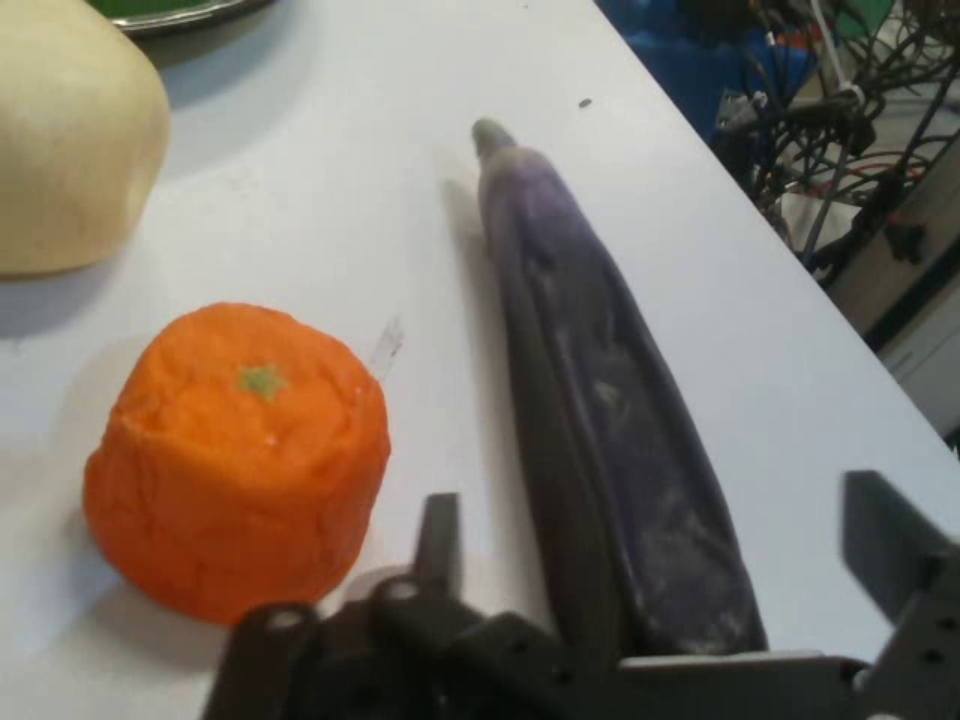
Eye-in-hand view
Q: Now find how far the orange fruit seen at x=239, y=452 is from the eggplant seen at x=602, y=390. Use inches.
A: roughly 4.3 inches
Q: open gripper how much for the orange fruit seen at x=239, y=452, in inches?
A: roughly 2.3 inches
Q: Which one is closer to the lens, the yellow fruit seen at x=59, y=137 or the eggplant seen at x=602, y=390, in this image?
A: the yellow fruit
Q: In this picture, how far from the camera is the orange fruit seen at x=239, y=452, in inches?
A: roughly 6.7 inches
